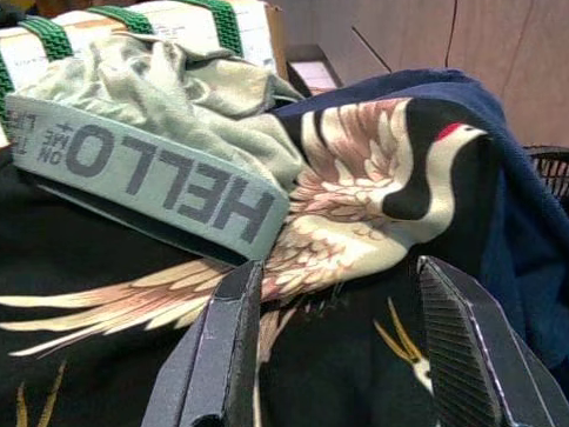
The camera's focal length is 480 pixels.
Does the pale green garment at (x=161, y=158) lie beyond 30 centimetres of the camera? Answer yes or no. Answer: no
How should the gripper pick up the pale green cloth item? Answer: Pinch a loose fold gently and lift.
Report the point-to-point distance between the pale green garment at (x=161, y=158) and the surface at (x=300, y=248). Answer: 6.4 centimetres
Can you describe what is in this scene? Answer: A pale green garment with a wide band of printed lettering lies bunched up on black fabric decorated with a large crane. Dark blue cloth is on the right, and something pale with green woven straps is at the upper left. Two dark gripper fingers reach in from the bottom.
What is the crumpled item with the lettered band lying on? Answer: It is lying on black fabric with a bird design.
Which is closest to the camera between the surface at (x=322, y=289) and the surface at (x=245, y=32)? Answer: the surface at (x=322, y=289)
